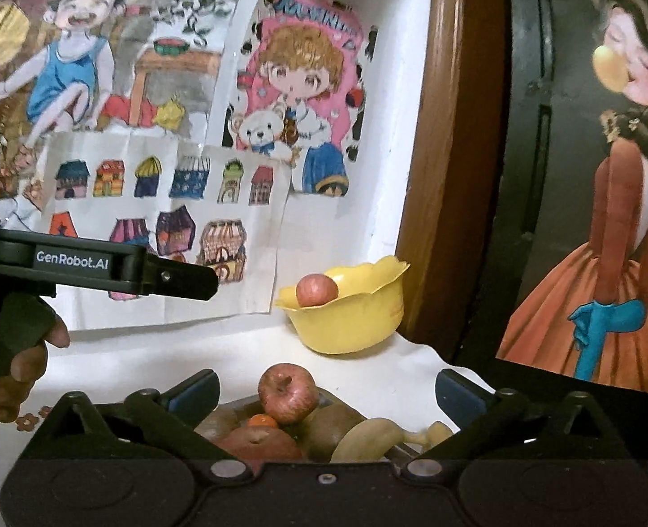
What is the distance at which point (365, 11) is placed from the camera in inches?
19.73

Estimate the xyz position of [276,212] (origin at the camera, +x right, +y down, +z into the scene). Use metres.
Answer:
(-0.076, -0.082, 0.527)

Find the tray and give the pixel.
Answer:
(324, 397)

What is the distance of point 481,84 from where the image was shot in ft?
1.840

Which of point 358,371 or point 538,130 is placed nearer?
point 358,371

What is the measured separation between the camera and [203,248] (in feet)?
1.522

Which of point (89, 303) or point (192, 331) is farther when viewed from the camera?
point (192, 331)

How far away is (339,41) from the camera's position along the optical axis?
492 millimetres

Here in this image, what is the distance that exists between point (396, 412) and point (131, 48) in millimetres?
579

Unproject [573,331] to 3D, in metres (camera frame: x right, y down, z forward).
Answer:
(0.621, 0.155, 0.652)

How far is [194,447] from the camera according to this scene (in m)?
0.059

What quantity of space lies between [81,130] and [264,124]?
0.866ft

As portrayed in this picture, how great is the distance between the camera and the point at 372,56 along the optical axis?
0.546 meters

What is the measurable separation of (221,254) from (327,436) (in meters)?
0.312

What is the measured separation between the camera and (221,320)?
0.510 metres

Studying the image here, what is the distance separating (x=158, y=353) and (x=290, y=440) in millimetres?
274

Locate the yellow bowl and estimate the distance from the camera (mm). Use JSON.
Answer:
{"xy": [351, 316], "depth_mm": 430}

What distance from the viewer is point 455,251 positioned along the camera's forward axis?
638 mm

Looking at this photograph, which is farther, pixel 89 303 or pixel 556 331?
pixel 556 331
